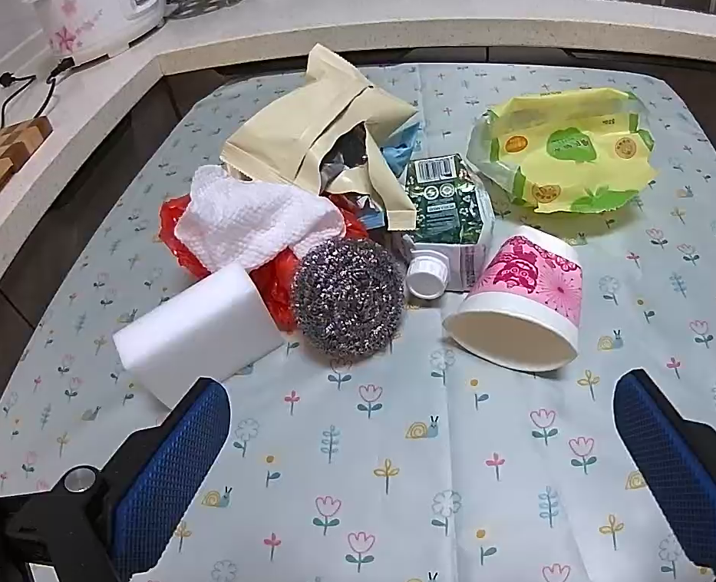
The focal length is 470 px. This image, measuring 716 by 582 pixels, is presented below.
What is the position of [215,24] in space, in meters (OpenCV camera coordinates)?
(-0.248, -0.426, 0.663)

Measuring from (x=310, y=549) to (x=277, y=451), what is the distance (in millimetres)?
67

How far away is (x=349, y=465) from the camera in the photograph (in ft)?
0.887

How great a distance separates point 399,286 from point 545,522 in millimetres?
173

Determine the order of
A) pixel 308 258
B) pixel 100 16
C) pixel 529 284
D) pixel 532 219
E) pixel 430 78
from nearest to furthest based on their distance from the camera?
pixel 529 284
pixel 308 258
pixel 532 219
pixel 430 78
pixel 100 16

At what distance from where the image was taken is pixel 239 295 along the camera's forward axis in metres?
0.283

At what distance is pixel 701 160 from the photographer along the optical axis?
14.62 inches

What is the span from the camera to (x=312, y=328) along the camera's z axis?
29.1 cm

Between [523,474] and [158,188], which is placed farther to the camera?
[158,188]

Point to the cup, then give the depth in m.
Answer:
(516, 305), 0.259 m

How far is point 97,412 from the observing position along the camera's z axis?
323mm

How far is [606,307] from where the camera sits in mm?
299

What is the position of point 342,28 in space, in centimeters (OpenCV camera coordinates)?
(-2.8, -34.3, 55.5)

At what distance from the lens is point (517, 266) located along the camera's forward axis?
28.0cm

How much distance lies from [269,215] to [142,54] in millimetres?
552

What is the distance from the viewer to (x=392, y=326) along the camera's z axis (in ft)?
1.028

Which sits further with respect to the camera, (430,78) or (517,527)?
(430,78)

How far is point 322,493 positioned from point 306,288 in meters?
0.124
